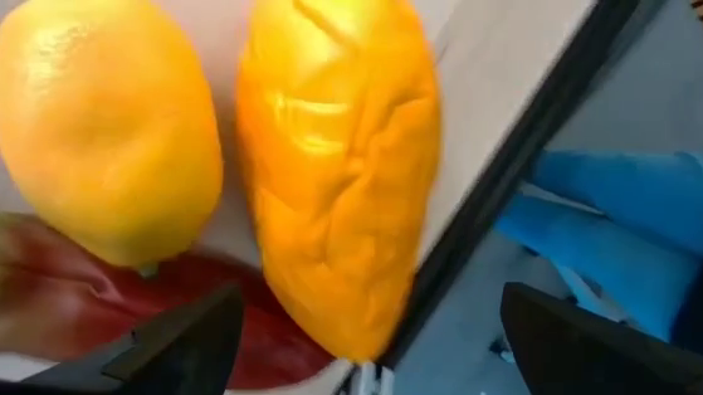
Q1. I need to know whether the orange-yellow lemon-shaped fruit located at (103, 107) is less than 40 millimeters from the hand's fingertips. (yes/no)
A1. No.

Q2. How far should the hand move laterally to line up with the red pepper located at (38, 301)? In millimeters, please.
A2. 87 millimeters to the left.

